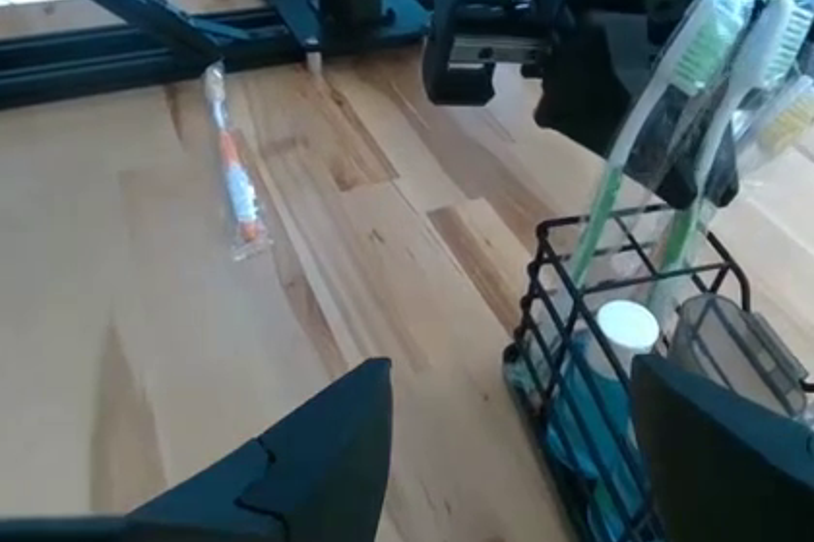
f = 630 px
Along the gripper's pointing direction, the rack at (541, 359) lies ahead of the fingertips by 15.5 cm.
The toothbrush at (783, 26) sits 14.7 cm from the gripper's fingertips.
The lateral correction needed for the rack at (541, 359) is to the right.
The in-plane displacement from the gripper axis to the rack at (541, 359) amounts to 2.5 cm to the right and 8.2 cm down.
